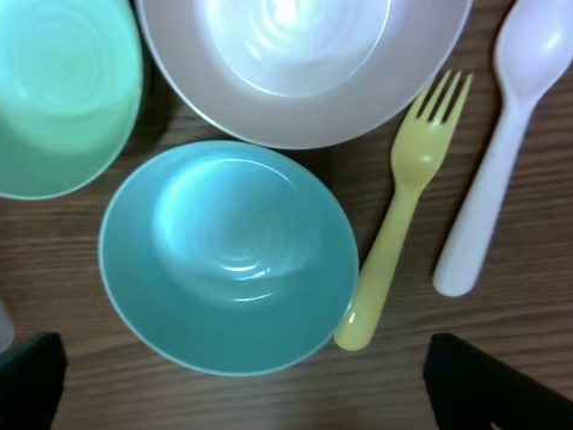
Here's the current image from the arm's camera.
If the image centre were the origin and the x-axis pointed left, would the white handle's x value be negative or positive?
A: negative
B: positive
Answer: A
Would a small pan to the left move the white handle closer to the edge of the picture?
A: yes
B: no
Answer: A
